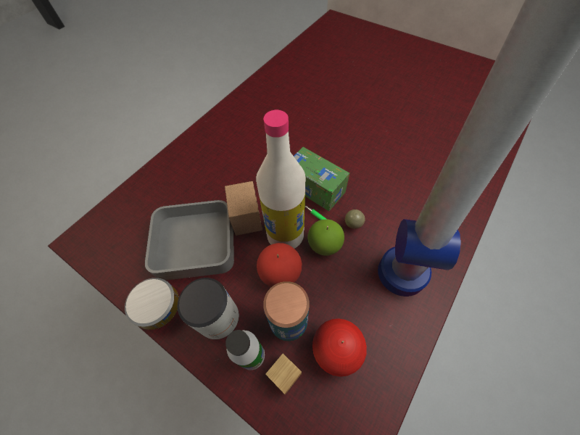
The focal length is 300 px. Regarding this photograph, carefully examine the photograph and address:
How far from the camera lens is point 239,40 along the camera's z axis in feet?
7.910

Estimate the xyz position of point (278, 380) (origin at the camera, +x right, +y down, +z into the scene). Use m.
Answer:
(-0.017, 0.245, 0.456)

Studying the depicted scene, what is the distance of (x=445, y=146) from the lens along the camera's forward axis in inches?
29.15

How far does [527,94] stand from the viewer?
262 mm

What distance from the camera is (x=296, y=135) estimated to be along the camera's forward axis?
771 millimetres

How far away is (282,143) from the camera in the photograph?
0.388 metres

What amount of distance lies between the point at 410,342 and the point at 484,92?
401 millimetres

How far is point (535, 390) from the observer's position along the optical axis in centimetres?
114.5

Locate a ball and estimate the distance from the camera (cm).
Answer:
[354,219], 59.9 cm

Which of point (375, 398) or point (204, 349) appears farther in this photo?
point (204, 349)

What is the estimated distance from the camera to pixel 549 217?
1.523m

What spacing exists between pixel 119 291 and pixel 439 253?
55.9cm

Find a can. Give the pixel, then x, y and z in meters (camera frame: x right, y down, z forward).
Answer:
[151,304], at (-0.238, 0.149, 0.525)

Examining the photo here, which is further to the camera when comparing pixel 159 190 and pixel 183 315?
pixel 159 190

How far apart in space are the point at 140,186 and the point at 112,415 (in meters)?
0.974

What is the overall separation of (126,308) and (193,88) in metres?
1.953

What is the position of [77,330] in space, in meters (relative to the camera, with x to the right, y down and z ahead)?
(-0.907, 0.484, 1.298)

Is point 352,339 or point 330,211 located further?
point 330,211

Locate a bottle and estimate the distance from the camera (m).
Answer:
(245,349), 0.388 m

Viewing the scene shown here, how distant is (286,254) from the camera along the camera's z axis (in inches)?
20.66
